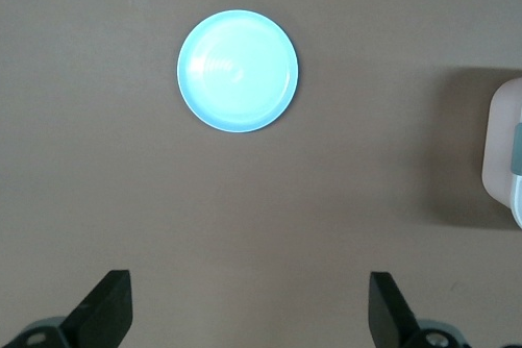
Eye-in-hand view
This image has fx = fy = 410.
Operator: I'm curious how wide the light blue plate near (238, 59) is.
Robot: 0.18 metres, roughly.
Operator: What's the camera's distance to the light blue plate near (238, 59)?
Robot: Approximately 0.63 metres.
